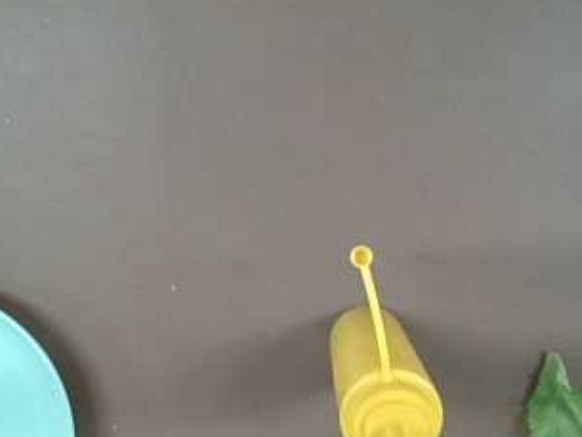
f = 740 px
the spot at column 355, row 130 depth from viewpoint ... 0.464 meters
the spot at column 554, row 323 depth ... 0.475 meters
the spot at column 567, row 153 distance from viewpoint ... 0.464 meters
